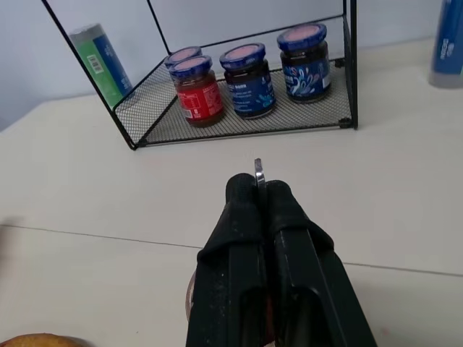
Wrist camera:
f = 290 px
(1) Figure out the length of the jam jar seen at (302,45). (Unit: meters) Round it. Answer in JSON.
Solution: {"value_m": 0.09}
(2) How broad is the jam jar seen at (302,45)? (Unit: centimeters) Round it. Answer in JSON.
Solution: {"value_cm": 5}
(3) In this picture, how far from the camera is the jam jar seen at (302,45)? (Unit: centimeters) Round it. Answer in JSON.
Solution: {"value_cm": 32}
